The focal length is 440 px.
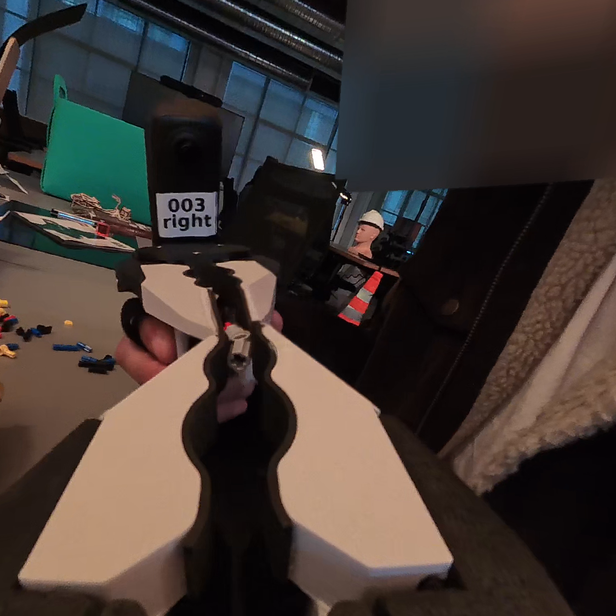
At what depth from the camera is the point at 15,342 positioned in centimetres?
37.7

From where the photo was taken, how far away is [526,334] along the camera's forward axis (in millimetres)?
325

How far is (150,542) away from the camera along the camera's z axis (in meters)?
0.061

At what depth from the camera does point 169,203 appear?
0.283 meters

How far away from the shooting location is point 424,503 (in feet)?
0.246

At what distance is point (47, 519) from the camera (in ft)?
0.203

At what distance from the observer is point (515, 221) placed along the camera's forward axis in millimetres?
353

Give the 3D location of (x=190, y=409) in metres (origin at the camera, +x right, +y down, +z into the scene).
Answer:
(-0.026, 0.023, 0.091)

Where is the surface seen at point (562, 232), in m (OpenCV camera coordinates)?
(0.161, -0.043, 0.328)

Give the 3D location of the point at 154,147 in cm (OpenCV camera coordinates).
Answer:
(-9.3, -9.0, 26.3)

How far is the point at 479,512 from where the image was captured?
75mm

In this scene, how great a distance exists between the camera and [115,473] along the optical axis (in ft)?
0.237
